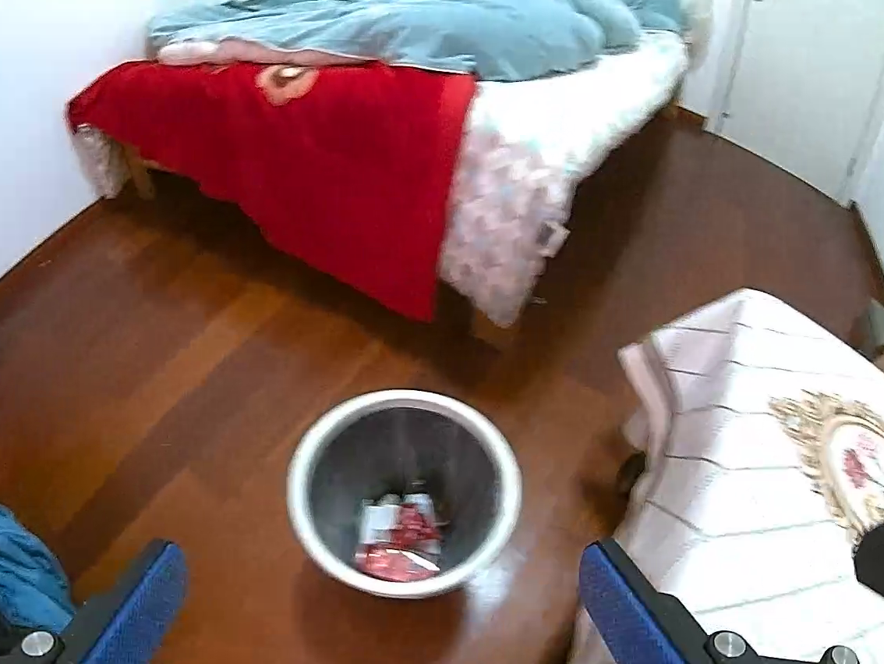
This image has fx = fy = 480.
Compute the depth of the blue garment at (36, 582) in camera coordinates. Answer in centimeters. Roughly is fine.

55 centimeters.

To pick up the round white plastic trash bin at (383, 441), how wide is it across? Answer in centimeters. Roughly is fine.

25 centimeters.

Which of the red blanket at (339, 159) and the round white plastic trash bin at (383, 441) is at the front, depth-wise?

The round white plastic trash bin.

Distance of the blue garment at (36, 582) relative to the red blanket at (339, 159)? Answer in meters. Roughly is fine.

0.85 meters.

